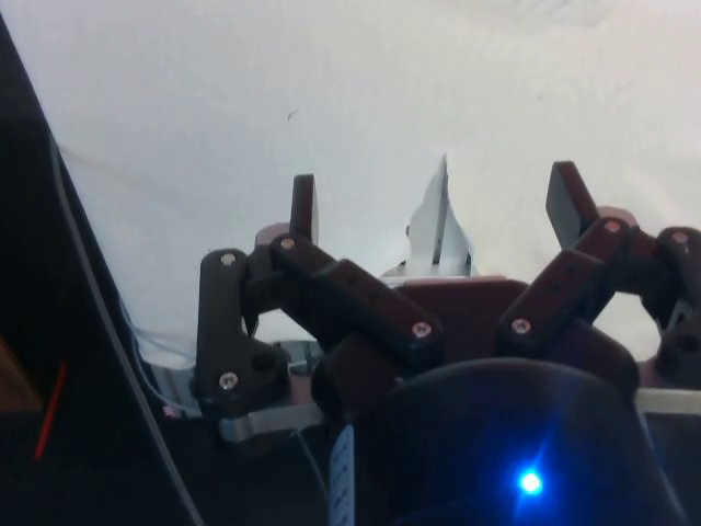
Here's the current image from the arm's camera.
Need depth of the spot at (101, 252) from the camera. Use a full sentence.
Looking through the camera, the spot at (101, 252) is about 0.768 m away.

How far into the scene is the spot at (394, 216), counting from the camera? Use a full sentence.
As far as I can tell, the spot at (394, 216) is 0.719 m from the camera.

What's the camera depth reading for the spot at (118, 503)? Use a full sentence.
Along the camera's viewing axis, the spot at (118, 503) is 1.054 m out.

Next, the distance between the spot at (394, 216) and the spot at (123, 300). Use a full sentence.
The estimated distance from the spot at (123, 300) to the spot at (394, 216) is 0.359 m.

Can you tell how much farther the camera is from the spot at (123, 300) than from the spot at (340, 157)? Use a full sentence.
Seen from the camera, the spot at (123, 300) lies further off than the spot at (340, 157) by about 0.166 m.

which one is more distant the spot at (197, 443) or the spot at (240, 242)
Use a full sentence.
For the spot at (197, 443) versus the spot at (240, 242), the deeper object is the spot at (197, 443).

